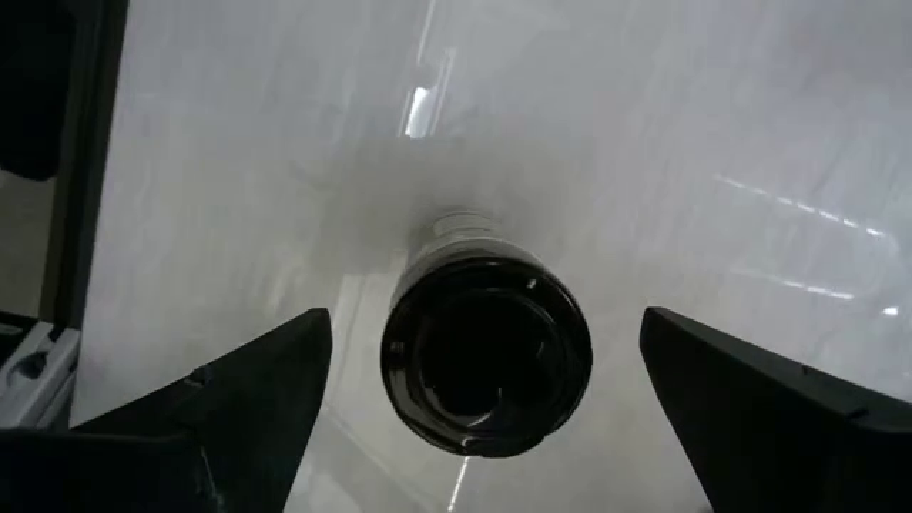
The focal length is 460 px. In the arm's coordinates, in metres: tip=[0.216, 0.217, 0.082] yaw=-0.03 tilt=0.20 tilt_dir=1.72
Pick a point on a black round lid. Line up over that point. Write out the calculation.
Black round lid: pixel (486, 361)
Where the gripper would land: (499, 333)
Offset right in the image ≈ -0.003 m
Offset up in the image ≈ 0.001 m
Image right, in the arm's axes = (cos(yaw), sin(yaw)) = (cos(-0.03), sin(-0.03)) = (1.000, -0.030)
Image up, in the arm's axes = (-sin(yaw), cos(yaw)) = (0.030, 1.000)
Move = offset right × image right + offset up × image up = -0.003 × (1.000, -0.030) + 0.001 × (0.030, 1.000) = (-0.003, 0.001) m
New position = tip + move = (0.216, 0.217) + (-0.003, 0.001) = (0.213, 0.218) m
Length of the move = √((-0.003)² + 0.001²) = 0.003 m
Lined up to begin with (within 0.02 m)? 0.003 < 0.02, so yes
